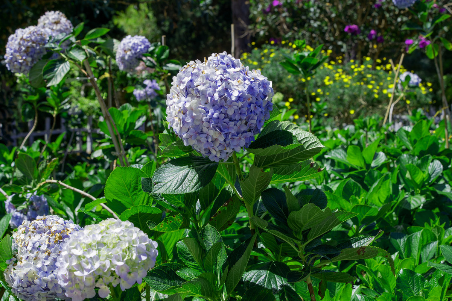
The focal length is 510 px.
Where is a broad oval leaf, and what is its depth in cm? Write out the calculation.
Pixel: (183, 175)
Endpoints: (152, 183), (217, 166)
Size in the image = √((217 - 152)² + (183 - 166)²) = 67 px
Actual size ≈ 10.2 cm
Depth = focal length · actual size / size in the image = 510 · 10.2 / 67 = 77.6 cm
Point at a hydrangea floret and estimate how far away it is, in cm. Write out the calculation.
Pixel: (218, 105)
Endpoints: (169, 127), (270, 81)
Size in the image = √((270 - 169)² + (127 - 81)²) = 111 px
Actual size ≈ 16.5 cm
Depth = focal length · actual size / size in the image = 510 · 16.5 / 111 = 75.8 cm
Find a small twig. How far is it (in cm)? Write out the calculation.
Pixel: (78, 191)
Endpoints: (47, 179), (118, 217)
Size in the image = √((118 - 47)² + (217 - 179)²) = 81 px
Actual size ≈ 16.8 cm
Depth = focal length · actual size / size in the image = 510 · 16.8 / 81 = 105.8 cm
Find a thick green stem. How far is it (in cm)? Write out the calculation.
Pixel: (237, 166)
Endpoints: (233, 152), (241, 180)
Size in the image = √((241 - 233)² + (180 - 152)²) = 29 px
Actual size ≈ 4.7 cm
Depth = focal length · actual size / size in the image = 510 · 4.7 / 29 = 82.7 cm
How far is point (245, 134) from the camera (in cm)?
76.1
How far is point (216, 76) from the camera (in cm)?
75.6
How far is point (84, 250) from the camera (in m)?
0.675
